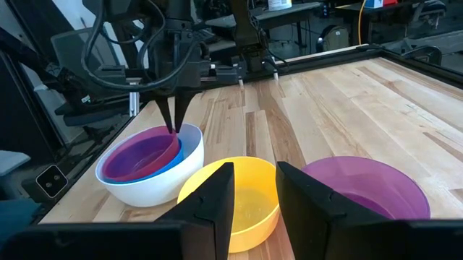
(1) Gripper needs clearance from the white bowl at pixel (148, 192). Right or left?
A. left
B. right
Solution: B
(2) Which direction, right or left, would a robot push the yellow bowl at pixel (256, 212) to get it to the white bowl at pixel (148, 192)?
A. left
B. right
Solution: A
(3) Is it true that advancing the gripper 67 mm would make its fingertips overshoot the white bowl at pixel (148, 192)?
A. No
B. Yes
Solution: A
